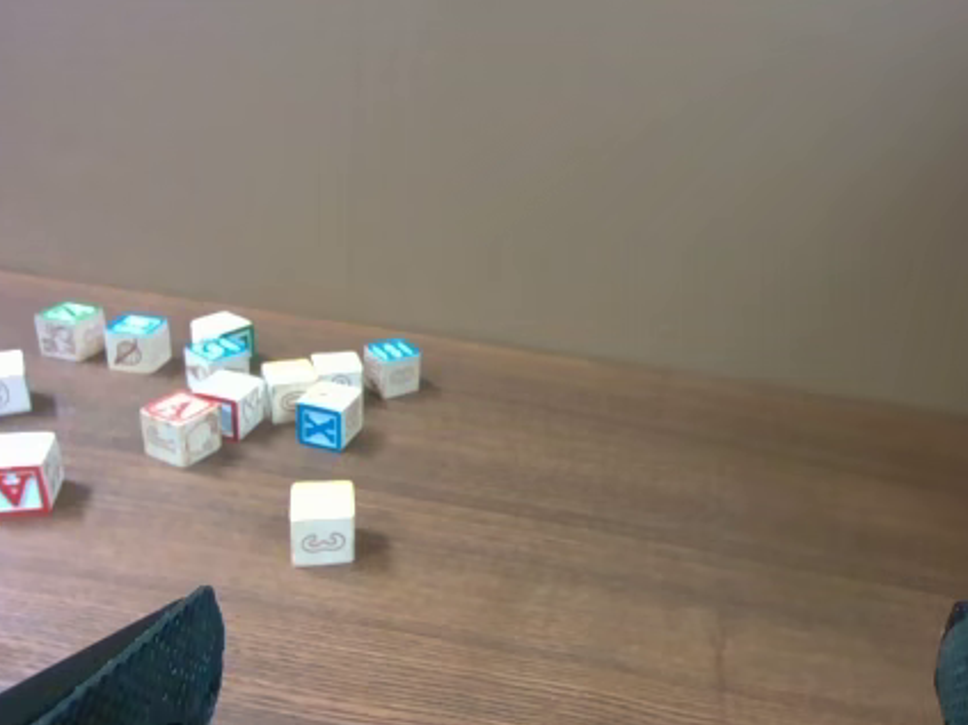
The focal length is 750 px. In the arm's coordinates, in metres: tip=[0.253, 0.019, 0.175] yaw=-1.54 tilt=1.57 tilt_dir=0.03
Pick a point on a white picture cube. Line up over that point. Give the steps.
White picture cube: at (321, 499)
Where the gripper would land: below the picture
Error right in the picture: about -0.109 m
Error up in the picture: about 0.232 m
Picture right, in the arm's axes = (cos(yaw), sin(yaw)) = (cos(-1.54), sin(-1.54)) = (0.031, -1.000)
Picture up, in the arm's axes = (-sin(yaw), cos(yaw)) = (1.000, 0.031)
Move = error right * picture right + error up * picture up = -0.109 * (0.031, -1.000) + 0.232 * (1.000, 0.031) = (0.229, 0.116) m
Goal = tip + move = (0.253, 0.019) + (0.229, 0.116) = (0.482, 0.135) m
Length of the move = sqrt(0.229^2 + 0.116^2) = 0.257 m
Already lined up (within 0.02 m)? 0.257 >= 0.02, so no
